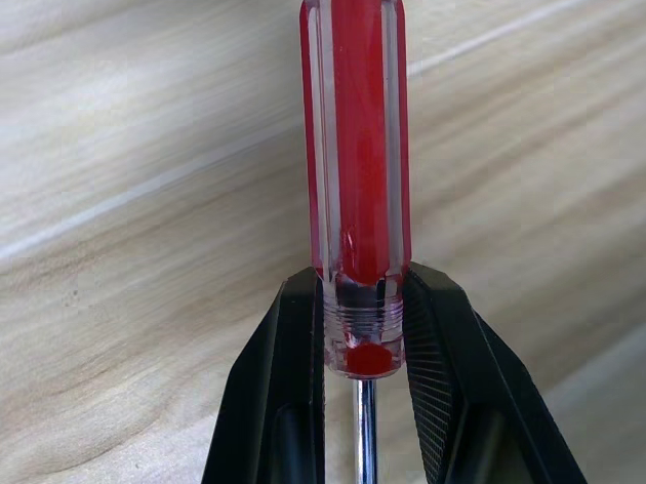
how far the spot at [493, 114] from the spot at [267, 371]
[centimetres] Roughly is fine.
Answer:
approx. 15 centimetres
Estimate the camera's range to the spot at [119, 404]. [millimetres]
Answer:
approx. 132 millimetres
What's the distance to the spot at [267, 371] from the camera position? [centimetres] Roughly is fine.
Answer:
approx. 7 centimetres
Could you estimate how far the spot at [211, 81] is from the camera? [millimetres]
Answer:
approx. 153 millimetres
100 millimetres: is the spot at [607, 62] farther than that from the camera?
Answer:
yes
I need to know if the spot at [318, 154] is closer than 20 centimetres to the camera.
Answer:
yes
